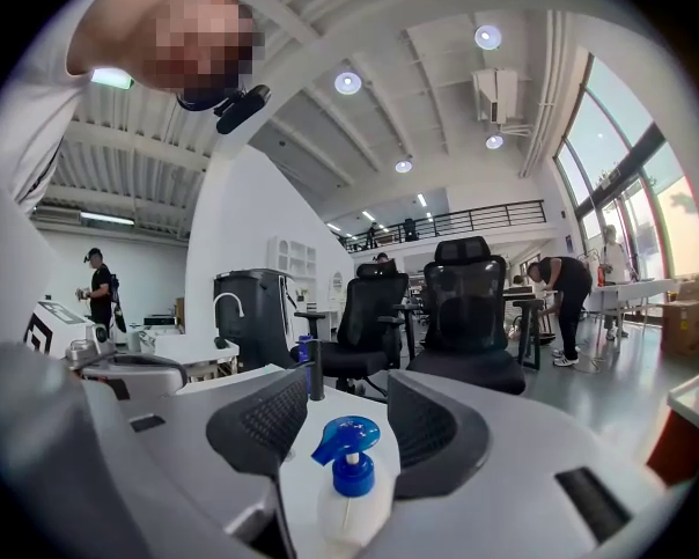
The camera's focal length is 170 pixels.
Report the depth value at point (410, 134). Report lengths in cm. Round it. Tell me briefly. The range from the camera to point (410, 134) is 472 centimeters.
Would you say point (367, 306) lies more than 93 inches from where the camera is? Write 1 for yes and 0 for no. 0
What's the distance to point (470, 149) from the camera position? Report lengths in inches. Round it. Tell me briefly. The depth of point (470, 149) is 186 inches.
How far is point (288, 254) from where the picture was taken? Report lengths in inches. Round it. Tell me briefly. The distance from the camera to point (288, 254) is 120 inches.
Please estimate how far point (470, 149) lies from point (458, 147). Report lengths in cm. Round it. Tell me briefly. Going straight from point (470, 149) to point (458, 147) covers 47 centimeters.
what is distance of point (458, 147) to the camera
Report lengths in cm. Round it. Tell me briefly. Along the camera's viewing axis, point (458, 147) is 477 centimeters out.
